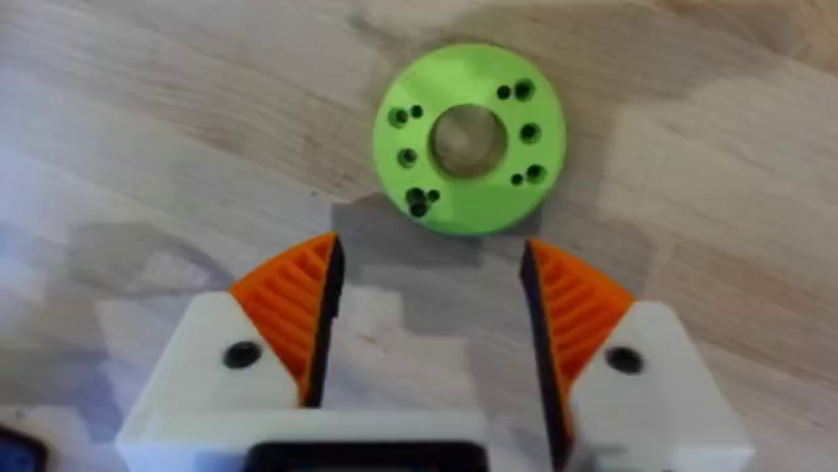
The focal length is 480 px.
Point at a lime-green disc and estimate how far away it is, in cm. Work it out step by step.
Location: (466, 74)
Endpoints: (373, 139), (564, 139)
Apparent span = 564 − 373 = 191 px
Physical span ≈ 8.8 cm
Depth = focal length × physical span / apparent span = 480 × 8.8 / 191 = 22.1 cm
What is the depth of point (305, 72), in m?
0.240
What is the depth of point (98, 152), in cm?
26.1
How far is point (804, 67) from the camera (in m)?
0.218
